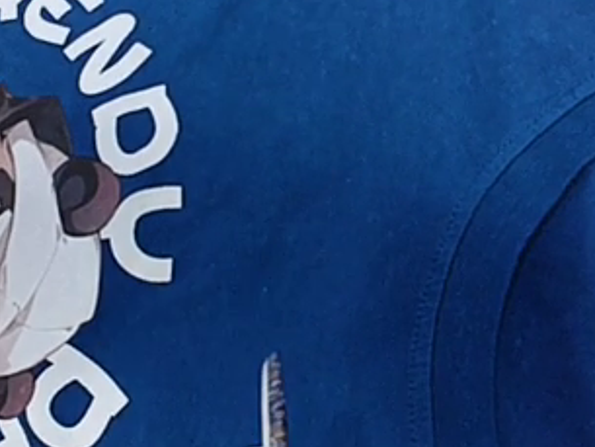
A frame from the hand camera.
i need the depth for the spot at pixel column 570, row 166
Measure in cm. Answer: 16.4 cm
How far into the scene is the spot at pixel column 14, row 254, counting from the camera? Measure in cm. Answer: 19.1 cm
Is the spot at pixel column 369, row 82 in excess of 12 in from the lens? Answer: no
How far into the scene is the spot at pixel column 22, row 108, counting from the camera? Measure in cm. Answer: 20.8 cm
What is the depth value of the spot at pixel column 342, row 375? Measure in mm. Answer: 161 mm
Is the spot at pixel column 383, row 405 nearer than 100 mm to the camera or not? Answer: no
